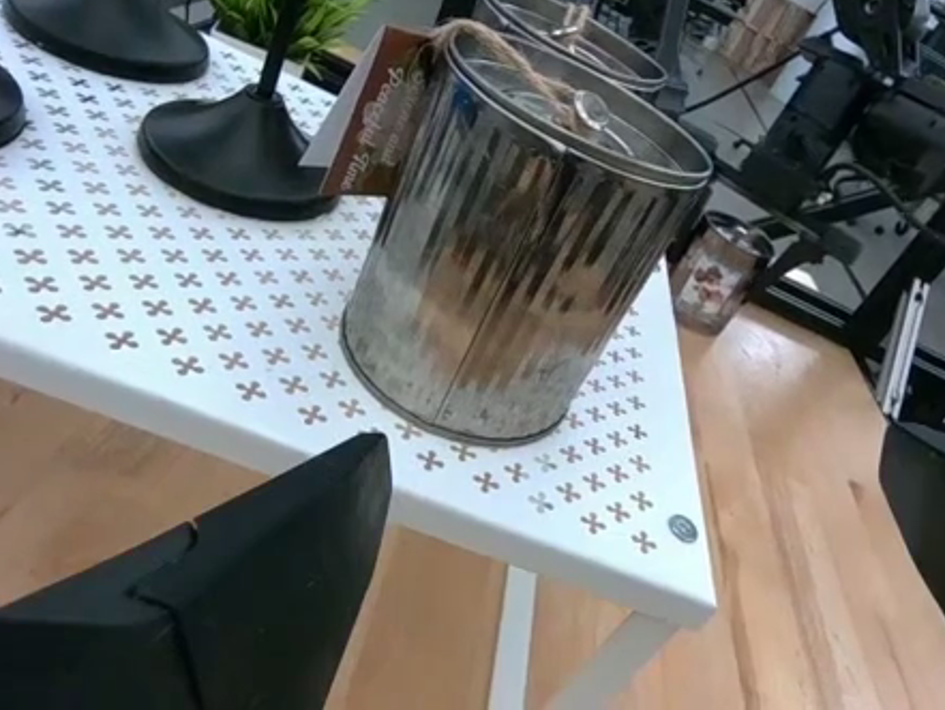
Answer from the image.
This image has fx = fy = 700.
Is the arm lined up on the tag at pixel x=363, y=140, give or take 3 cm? no
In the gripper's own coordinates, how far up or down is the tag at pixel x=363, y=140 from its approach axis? 4.0 cm up
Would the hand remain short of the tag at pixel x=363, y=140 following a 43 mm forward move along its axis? yes
